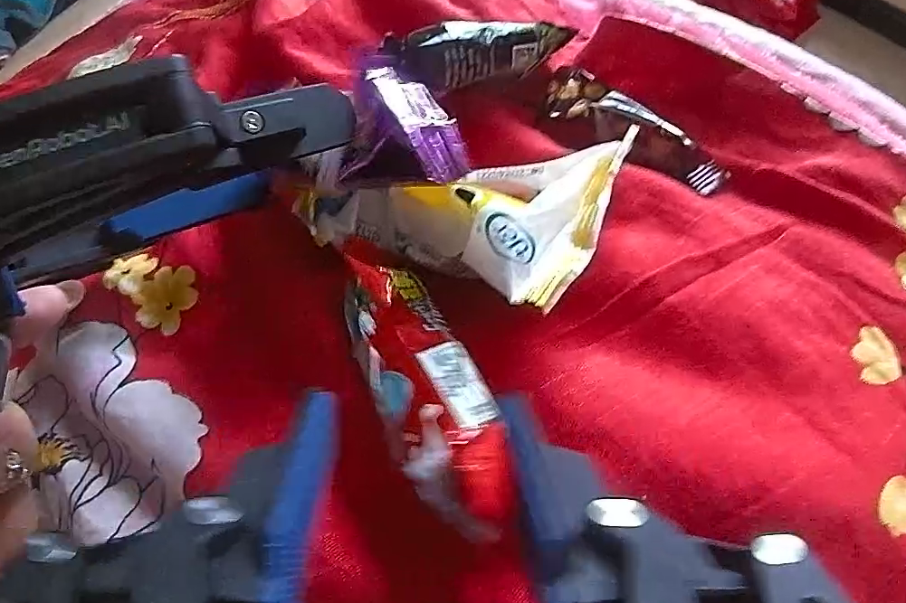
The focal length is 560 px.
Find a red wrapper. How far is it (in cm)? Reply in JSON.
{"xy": [430, 395], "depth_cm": 11.3}
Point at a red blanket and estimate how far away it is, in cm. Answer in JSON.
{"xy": [803, 351], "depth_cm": 12.1}
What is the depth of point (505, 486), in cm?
9.5
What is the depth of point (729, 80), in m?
0.19
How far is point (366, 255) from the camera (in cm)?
16.0
